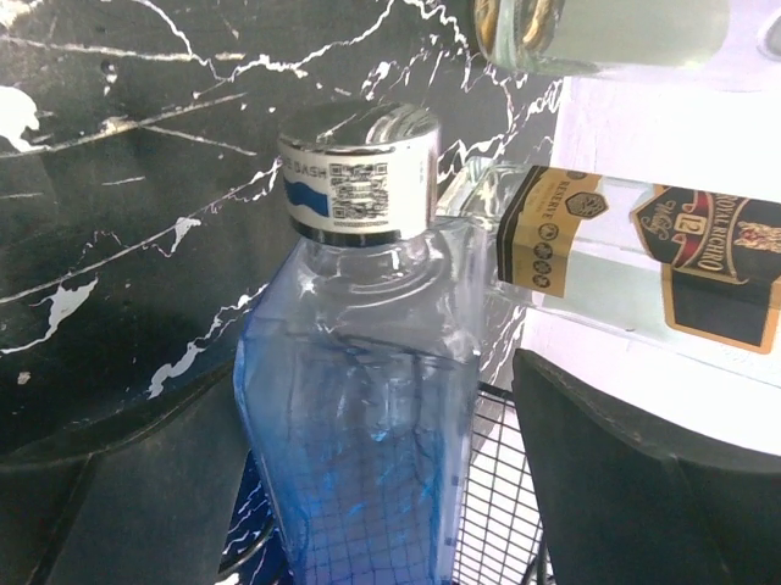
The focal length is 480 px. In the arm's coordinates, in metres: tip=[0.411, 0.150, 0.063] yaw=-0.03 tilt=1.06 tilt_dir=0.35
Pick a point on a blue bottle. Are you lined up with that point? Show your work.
Blue bottle: at (359, 354)
Going straight down, the gripper lands at: (267, 315)
Offset right in the picture ≈ -0.037 m (measured parallel to the ground, though from here the point appears right of the landing spot)
Offset up in the picture ≈ 0.033 m (measured parallel to the ground, though from here the point appears below the landing spot)
Picture right, in the arm's axes = (cos(yaw), sin(yaw)) = (cos(-0.03), sin(-0.03)) = (1.000, -0.030)
Picture up, in the arm's axes = (-sin(yaw), cos(yaw)) = (0.030, 1.000)
Move = offset right * picture right + offset up * picture up = -0.037 * (1.000, -0.030) + 0.033 * (0.030, 1.000) = (-0.036, 0.034) m
Target = tip + move = (0.411, 0.150) + (-0.036, 0.034) = (0.375, 0.184) m
Distance to move = sqrt((-0.036)^2 + 0.034^2) = 0.050 m
Lined up (within 0.02 m)? 0.050 >= 0.02, so no
